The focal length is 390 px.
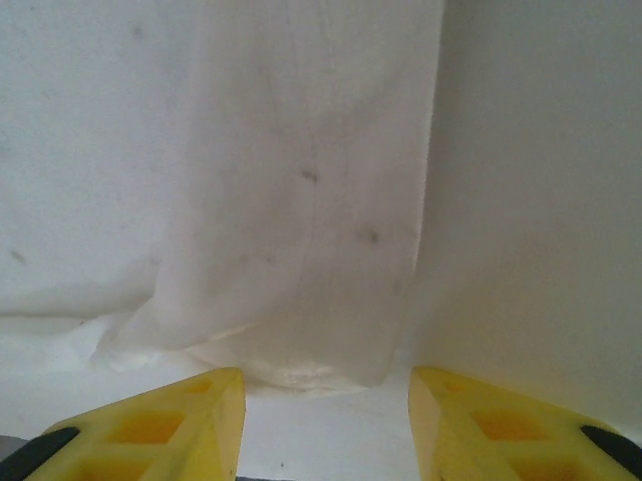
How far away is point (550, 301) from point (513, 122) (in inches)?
1.59

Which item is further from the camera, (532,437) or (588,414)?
(588,414)

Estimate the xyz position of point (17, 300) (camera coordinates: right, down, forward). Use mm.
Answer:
(-139, 28, 175)

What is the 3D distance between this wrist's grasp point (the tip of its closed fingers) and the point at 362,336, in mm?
14

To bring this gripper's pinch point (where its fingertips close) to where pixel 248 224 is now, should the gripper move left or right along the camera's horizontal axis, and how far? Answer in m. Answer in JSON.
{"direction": "left", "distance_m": 0.018}

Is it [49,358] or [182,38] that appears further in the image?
[49,358]

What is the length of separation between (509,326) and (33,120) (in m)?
0.129

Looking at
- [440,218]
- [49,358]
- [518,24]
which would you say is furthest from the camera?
[49,358]

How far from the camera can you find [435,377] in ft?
0.272

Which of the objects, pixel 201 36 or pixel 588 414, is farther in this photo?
pixel 588 414

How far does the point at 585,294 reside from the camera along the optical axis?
0.257ft

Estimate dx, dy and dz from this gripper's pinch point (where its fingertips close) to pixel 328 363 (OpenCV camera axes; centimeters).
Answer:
(0.1, -0.1, 1.1)

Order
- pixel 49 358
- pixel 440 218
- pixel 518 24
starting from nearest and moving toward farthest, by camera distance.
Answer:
pixel 518 24 → pixel 440 218 → pixel 49 358

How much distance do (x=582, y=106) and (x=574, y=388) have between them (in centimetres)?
6.9

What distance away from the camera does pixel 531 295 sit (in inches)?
3.26

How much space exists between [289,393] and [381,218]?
6.6 cm

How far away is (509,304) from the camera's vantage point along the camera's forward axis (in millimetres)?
86

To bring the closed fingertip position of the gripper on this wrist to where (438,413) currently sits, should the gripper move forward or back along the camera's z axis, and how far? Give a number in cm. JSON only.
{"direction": "back", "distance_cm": 2.2}

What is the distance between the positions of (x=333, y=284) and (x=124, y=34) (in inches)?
2.68

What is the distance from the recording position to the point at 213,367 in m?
0.123

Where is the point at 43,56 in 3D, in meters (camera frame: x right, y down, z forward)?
(-0.064, -0.041, 0.088)

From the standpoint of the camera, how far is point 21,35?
0.284 feet

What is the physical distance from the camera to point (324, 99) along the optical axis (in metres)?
0.072

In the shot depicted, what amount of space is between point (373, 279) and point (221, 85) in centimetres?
5.2

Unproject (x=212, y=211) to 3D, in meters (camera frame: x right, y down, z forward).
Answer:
(-0.027, -0.006, 0.093)

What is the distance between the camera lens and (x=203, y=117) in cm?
8.3

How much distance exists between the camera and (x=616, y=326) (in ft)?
0.263
